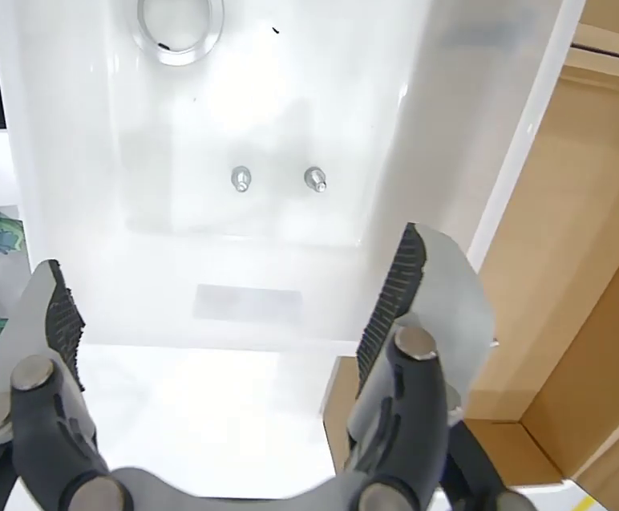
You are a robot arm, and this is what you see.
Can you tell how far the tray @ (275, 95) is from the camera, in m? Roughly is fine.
0.22 metres
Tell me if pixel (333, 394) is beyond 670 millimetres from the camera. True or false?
False
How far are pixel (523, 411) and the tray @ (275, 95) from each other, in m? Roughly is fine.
0.39 metres
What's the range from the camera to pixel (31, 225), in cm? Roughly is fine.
14 centimetres
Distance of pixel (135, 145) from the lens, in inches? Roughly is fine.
9 inches
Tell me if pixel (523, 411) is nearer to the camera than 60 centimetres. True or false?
True
